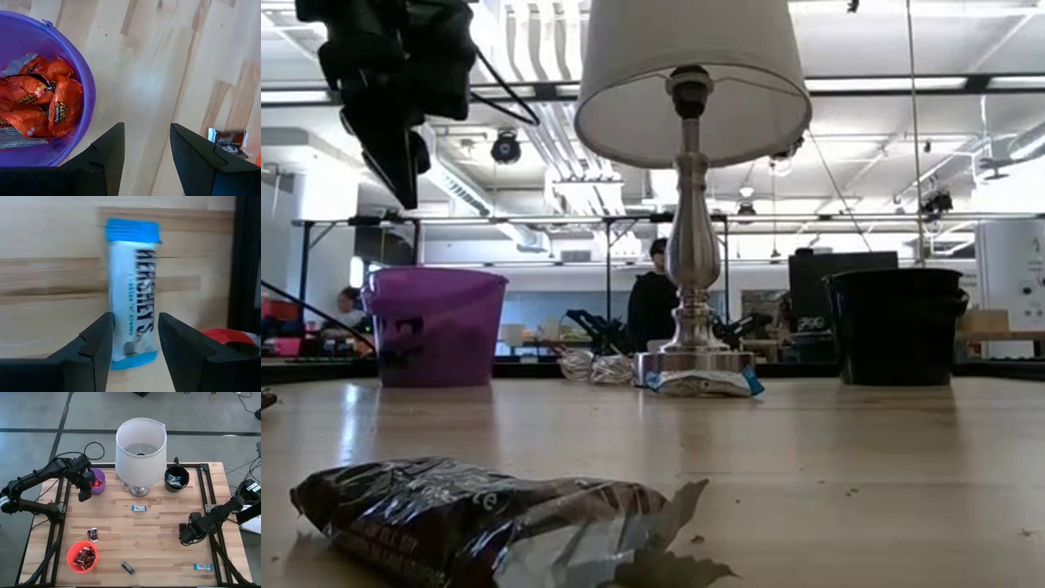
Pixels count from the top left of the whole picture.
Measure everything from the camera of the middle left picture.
**Question:** What's the distance from the claw tips to the blue-and-white bar located at 132,309?
**Answer:** 1.0 cm.

